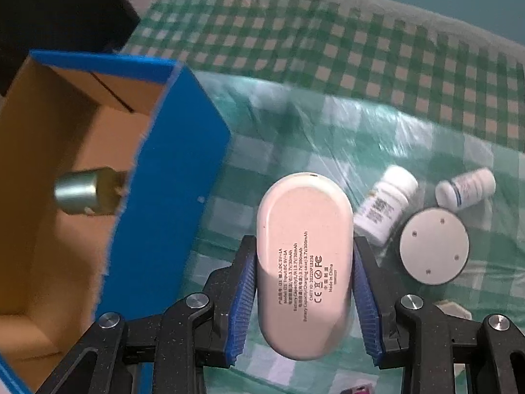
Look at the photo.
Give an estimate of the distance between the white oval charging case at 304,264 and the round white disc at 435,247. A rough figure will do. ~15 centimetres.
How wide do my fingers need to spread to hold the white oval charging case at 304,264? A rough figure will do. ~3 centimetres.
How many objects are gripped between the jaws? One
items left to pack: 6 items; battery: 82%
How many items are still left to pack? 6 items
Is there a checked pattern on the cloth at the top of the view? Yes, it is checked
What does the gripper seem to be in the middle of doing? It seems to be moving small items between the table and a box.
